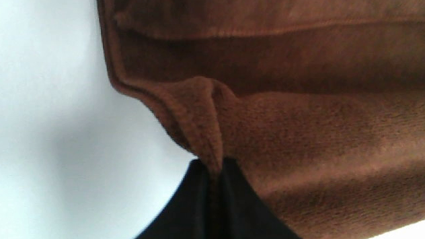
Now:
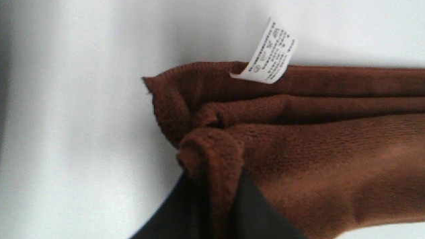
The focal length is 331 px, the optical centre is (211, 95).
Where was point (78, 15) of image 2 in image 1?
out of view
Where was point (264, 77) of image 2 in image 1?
out of view
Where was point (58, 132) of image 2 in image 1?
out of view
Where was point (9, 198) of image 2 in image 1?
out of view
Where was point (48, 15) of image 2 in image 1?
out of view
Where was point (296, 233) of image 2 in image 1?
on the gripper
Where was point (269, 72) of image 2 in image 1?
out of view
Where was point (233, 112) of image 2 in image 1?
moved
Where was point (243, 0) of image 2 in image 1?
out of view
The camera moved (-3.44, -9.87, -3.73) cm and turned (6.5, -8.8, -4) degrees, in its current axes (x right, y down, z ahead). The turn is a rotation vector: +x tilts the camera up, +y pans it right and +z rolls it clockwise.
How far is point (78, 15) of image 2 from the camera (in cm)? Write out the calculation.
Same point in image 1: out of view, so can't triangulate
Depth by eye ≈ 19.0 cm
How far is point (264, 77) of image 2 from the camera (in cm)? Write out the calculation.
Same point in image 1: out of view, so can't triangulate
Depth by eye ≈ 18.3 cm
